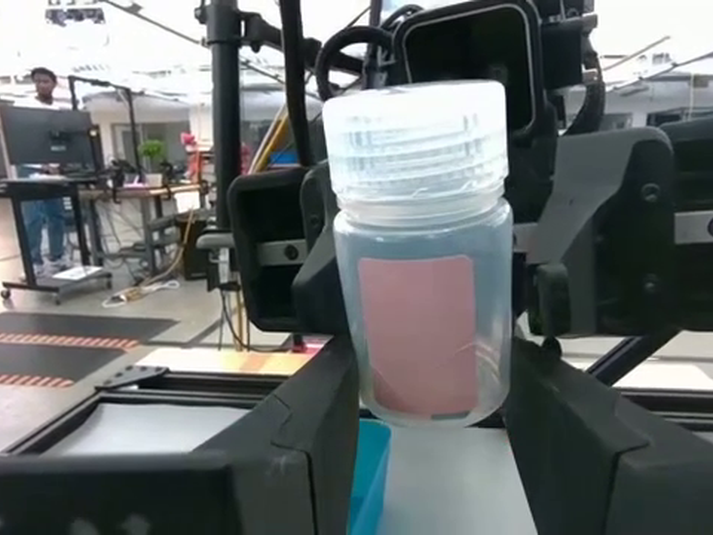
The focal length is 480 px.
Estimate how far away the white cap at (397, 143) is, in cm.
8.3
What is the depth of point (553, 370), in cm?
8.5
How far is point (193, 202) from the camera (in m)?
4.58
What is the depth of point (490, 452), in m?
0.44
